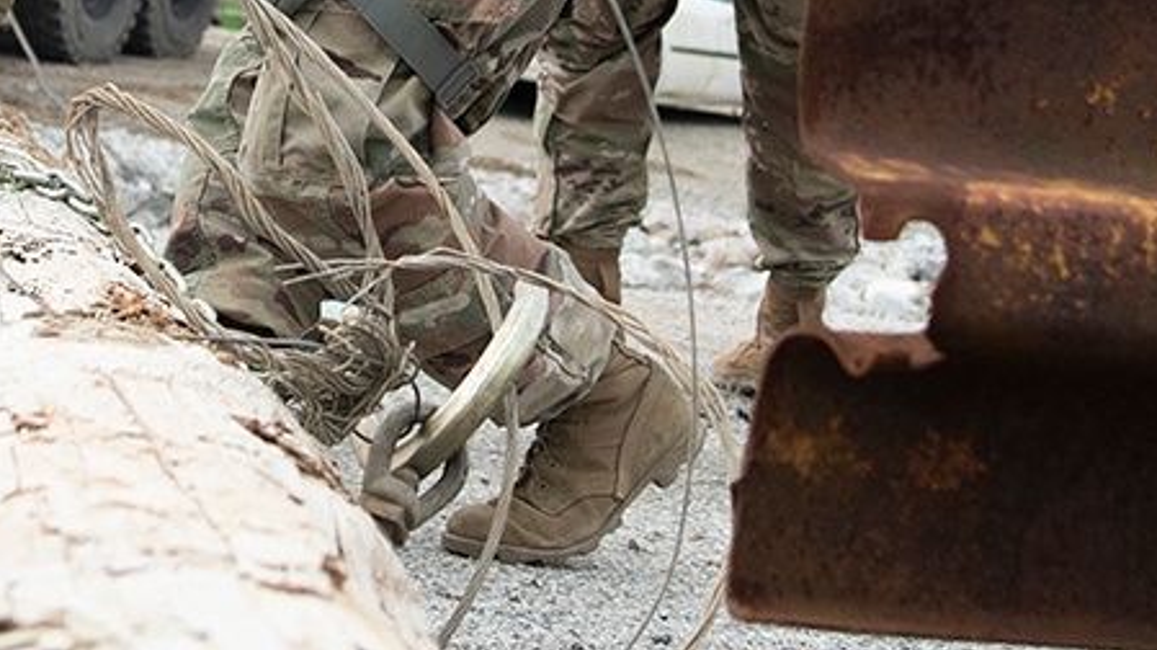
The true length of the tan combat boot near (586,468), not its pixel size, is 1 foot.
